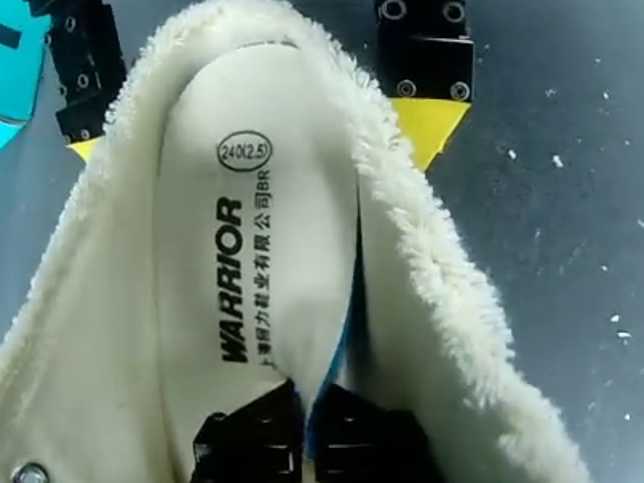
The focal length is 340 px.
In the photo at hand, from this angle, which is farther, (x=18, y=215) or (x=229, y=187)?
(x=18, y=215)

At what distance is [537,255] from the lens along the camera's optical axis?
3.98 inches

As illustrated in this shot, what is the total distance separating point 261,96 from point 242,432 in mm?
90

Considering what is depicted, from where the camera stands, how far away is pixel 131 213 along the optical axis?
0.090 metres

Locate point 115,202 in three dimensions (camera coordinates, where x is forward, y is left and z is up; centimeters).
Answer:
(8.4, 5.9, 1.2)

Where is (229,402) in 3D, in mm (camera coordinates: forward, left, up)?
(93, 28, -50)

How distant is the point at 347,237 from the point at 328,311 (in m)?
0.021

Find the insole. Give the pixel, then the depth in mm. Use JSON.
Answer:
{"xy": [250, 242], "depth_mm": 95}

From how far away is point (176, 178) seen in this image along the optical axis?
0.096 meters

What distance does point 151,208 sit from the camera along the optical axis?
0.314ft

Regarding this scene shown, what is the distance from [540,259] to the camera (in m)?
0.101

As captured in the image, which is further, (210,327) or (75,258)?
(210,327)

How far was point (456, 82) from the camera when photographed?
0.067 meters

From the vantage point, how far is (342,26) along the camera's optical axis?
107 millimetres

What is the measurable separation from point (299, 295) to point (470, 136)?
76 mm

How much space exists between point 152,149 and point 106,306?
49mm

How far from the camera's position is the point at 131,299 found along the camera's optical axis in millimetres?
89

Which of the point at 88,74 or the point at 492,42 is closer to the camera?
the point at 88,74
